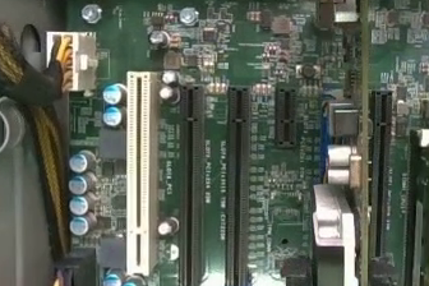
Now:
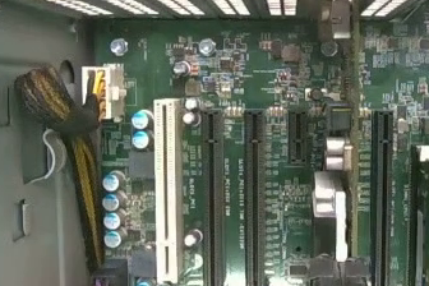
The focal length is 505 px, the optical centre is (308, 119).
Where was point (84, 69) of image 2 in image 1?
[50, 34]
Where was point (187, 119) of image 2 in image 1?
[164, 94]
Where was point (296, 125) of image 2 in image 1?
[285, 104]
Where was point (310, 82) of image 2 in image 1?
[302, 57]
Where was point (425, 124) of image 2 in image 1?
[427, 107]
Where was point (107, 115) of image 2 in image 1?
[74, 87]
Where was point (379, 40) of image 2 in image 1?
[379, 13]
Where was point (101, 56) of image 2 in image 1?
[72, 24]
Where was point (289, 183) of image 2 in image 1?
[276, 168]
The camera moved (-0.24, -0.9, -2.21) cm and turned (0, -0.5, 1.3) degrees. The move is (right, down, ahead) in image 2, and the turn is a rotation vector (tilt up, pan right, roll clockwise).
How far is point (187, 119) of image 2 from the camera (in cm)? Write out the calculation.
Same point in image 1: (164, 94)
Lens distortion: small
Without the rotation = (164, 94) rotated by (0, 0.5, -1.3) degrees = (168, 97)
Disparity in y = 97 − 119 = -22 px
Pixels from centre = 97 − 119 = -22 px
Depth = (focal length × move down − pixels from centre × move ahead) / disparity = (505 × (-0.9) − (-22) × (-2.21)) / (-22) = (-454.5 − 48.62) / (-22) = -503.12 / (-22) = 22.9 cm
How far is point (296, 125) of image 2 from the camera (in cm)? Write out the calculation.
Same point in image 1: (285, 104)
Lens distortion: small
Without the rotation = (285, 104) rotated by (0, 0.5, -1.3) degrees = (289, 104)
Disparity in y = 104 − 125 = -21 px
Pixels from centre = 104 − 119 = -15 px
Depth = (focal length × move down − pixels from centre × move ahead) / disparity = (505 × (-0.9) − (-15) × (-2.21)) / (-21) = (-454.5 − 33.15) / (-21) = -487.65 / (-21) = 23.2 cm
